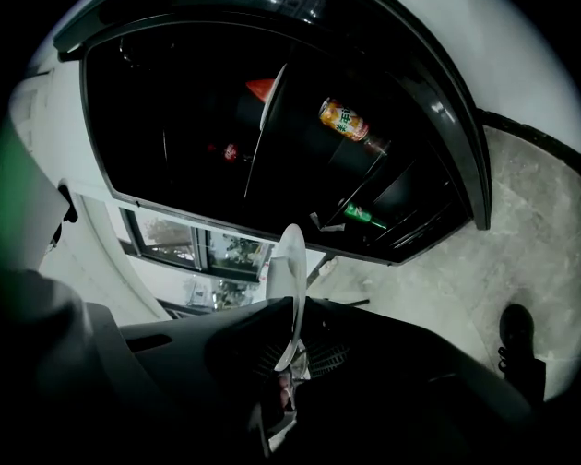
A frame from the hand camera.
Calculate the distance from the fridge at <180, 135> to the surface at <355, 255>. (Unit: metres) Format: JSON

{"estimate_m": 0.622}

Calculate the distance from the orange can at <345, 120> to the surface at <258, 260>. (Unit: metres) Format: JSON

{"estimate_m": 1.474}

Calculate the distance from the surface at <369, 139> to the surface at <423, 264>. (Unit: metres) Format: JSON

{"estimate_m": 0.505}

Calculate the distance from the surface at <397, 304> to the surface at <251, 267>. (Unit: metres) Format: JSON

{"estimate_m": 1.436}

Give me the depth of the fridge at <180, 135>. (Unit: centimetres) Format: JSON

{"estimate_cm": 29.1}

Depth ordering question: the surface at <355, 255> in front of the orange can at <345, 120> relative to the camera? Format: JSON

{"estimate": false}

